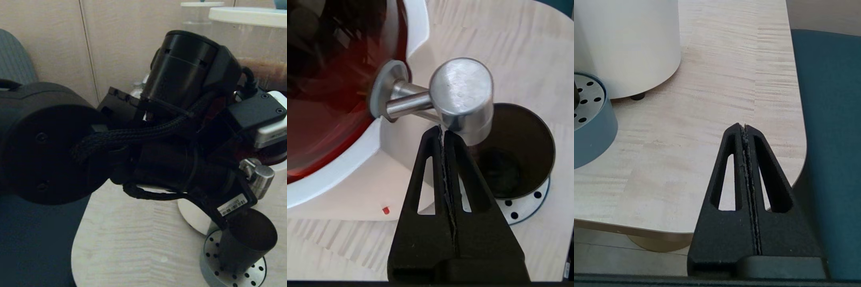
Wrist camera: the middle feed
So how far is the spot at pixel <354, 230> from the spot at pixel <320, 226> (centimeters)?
Estimated: 6 cm.

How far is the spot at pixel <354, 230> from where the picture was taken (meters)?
Somewhere near 0.37 m.

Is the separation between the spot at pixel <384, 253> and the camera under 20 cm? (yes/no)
No

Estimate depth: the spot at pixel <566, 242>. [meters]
I'd say 0.32 m.

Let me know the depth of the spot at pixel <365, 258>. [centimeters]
Roughly 36 cm from the viewpoint.

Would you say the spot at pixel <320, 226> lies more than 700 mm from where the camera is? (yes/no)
No

